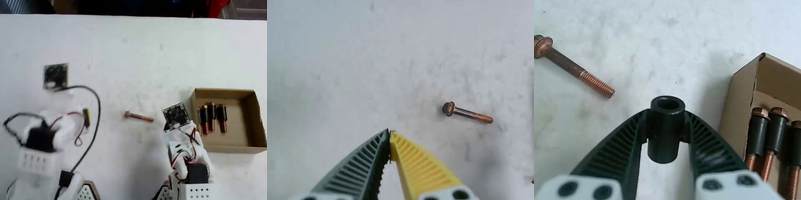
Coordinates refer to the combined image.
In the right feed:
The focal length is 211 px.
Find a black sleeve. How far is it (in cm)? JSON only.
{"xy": [664, 139], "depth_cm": 12.5}
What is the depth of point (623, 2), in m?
0.230
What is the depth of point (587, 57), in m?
0.196
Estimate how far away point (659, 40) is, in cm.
22.5
